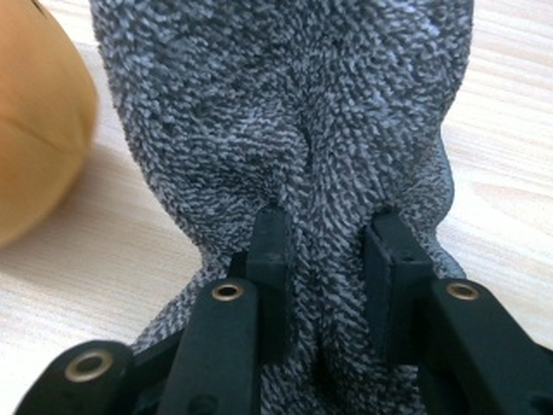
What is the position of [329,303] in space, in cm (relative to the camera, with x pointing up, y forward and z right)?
(-2.2, 8.6, 1.2)

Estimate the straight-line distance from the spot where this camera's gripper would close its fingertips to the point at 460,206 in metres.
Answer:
0.100

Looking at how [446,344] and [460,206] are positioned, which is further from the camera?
[460,206]

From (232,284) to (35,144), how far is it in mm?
99

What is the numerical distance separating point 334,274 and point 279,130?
36 mm

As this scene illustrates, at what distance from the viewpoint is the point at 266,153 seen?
0.088 m

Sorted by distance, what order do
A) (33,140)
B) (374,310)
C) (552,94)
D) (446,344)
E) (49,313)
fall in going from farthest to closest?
(552,94), (49,313), (33,140), (374,310), (446,344)

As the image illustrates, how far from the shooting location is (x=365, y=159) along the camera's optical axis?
0.083 m

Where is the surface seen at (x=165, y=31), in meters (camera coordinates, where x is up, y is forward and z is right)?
(0.036, 0.078, -0.023)

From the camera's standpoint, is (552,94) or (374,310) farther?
(552,94)

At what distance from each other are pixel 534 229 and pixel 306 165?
14.3 cm

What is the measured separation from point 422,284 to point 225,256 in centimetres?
4.7

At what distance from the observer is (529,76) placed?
0.681 ft

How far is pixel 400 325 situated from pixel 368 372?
18mm

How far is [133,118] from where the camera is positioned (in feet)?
0.281

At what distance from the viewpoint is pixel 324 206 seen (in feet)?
0.287

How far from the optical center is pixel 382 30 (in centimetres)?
7.8

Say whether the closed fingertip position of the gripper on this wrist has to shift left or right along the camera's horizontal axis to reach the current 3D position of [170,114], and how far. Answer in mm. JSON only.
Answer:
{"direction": "left", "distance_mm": 36}

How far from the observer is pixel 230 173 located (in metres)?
0.090

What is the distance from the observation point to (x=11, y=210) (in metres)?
0.132

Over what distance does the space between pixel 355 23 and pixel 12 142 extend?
110 mm

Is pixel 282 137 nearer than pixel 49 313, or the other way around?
pixel 282 137

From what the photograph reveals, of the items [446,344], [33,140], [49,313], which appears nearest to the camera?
[446,344]

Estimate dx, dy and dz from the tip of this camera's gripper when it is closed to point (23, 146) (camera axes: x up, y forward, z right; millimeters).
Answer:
(26, 12, -95)

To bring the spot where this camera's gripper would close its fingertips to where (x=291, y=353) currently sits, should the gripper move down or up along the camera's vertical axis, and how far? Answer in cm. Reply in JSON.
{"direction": "down", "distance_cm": 2.8}

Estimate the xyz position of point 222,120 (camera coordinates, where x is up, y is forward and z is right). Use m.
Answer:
(0.020, 0.087, -0.012)

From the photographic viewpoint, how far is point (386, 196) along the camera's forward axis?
0.086 meters
